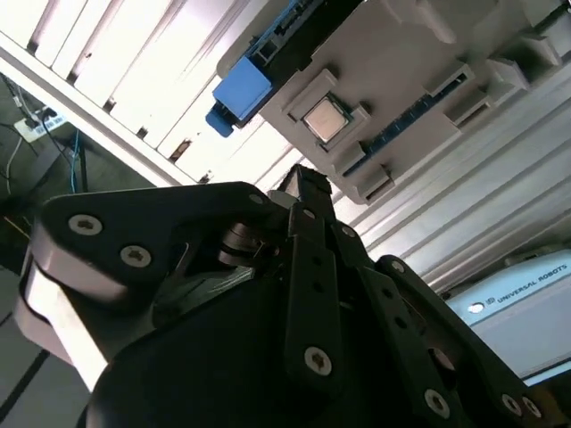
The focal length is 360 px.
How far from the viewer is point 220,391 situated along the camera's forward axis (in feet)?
0.193

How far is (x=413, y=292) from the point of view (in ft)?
0.366

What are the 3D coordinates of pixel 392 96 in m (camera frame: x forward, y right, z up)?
(0.330, 0.101, 0.108)

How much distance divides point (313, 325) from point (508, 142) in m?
0.373

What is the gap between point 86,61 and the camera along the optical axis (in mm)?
335

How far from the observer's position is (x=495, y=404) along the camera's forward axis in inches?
3.17

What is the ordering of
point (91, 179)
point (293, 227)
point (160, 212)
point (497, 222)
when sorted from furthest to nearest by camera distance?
point (91, 179), point (497, 222), point (293, 227), point (160, 212)

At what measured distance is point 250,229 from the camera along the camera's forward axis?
10.9 centimetres

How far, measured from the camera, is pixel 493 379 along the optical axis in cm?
8.7

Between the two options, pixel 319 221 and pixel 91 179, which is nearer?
pixel 319 221

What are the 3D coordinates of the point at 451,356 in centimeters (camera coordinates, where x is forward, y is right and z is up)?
(9.8, 4.7, -4.0)

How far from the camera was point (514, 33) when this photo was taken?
30.0cm

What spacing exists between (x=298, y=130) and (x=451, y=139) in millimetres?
156

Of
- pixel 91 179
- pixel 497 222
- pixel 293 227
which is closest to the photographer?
pixel 293 227

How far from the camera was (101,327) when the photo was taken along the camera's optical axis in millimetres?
67

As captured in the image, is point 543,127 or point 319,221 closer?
point 319,221

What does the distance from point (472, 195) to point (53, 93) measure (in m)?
0.452

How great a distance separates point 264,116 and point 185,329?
11.92 inches

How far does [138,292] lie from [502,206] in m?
0.428

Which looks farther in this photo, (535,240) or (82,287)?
(535,240)

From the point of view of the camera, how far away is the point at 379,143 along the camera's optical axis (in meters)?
0.336

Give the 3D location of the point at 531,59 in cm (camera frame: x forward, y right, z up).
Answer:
(29.1, 20.6, 12.8)

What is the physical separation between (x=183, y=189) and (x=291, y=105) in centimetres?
24.8
